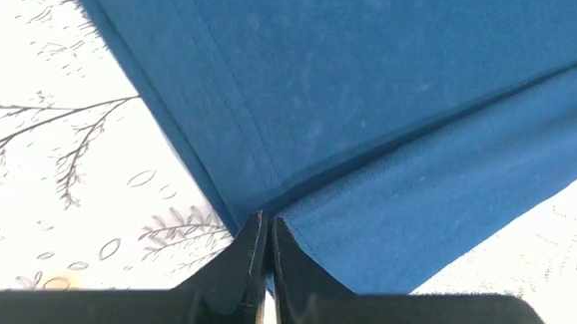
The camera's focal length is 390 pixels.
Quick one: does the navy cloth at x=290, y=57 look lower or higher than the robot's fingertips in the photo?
The navy cloth at x=290, y=57 is higher in the photo.
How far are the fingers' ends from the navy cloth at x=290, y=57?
The navy cloth at x=290, y=57 is located 6.3 centimeters from the end effector's fingertips.
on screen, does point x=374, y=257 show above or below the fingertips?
Point x=374, y=257 appears below the fingertips in the photo.
